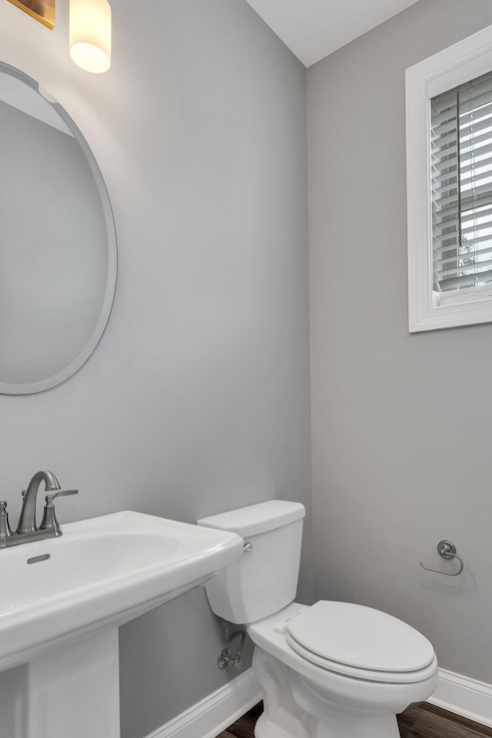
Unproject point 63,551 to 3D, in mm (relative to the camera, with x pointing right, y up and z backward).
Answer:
(-397, -400, -1007)

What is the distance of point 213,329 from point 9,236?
2.20ft

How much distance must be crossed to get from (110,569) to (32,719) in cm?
32

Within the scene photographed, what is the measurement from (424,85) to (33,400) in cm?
178

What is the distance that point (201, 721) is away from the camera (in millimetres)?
1409

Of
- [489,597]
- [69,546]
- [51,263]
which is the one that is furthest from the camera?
[489,597]

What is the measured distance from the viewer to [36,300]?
1.19m

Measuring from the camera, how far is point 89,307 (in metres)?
1.28

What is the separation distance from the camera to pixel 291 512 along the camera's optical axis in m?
1.59

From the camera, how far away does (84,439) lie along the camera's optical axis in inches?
48.7

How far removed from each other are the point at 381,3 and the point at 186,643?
2434 millimetres

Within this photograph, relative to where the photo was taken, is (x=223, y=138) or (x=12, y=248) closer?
(x=12, y=248)

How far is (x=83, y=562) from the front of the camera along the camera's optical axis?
1025 millimetres

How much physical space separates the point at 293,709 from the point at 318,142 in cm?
224

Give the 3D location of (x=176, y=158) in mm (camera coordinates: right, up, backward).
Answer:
(-219, 668, -1570)

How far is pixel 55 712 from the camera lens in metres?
0.77

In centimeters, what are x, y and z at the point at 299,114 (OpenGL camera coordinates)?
(25, 113, -217)

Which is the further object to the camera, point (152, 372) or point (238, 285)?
point (238, 285)

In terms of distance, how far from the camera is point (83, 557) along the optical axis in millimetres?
1030

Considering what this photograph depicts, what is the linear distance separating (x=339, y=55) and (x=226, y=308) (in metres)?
1.31

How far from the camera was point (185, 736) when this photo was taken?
135 cm

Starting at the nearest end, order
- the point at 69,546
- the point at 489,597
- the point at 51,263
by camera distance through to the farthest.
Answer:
1. the point at 69,546
2. the point at 51,263
3. the point at 489,597

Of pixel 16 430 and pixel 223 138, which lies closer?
pixel 16 430
